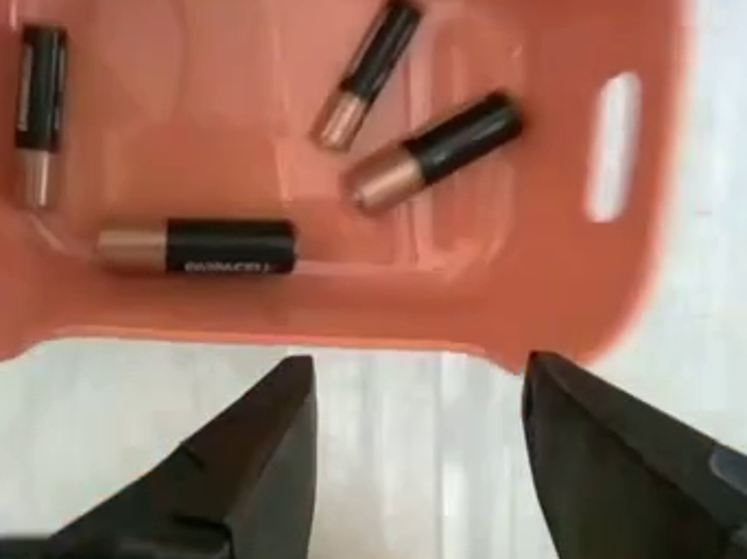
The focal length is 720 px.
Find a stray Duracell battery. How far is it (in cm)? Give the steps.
Pixel: (180, 245)
Edge pixels: (97, 246), (295, 246)
Size in the image = 295 - 97 = 198 px
Actual size: about 4.8 cm
Depth = focal length * actual size / size in the image = 720 * 4.8 / 198 = 17.5 cm
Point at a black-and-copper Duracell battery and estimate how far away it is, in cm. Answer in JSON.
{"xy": [394, 25], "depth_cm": 17.7}
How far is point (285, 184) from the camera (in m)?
0.185
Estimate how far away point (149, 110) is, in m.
0.176
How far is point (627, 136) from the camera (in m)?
0.158
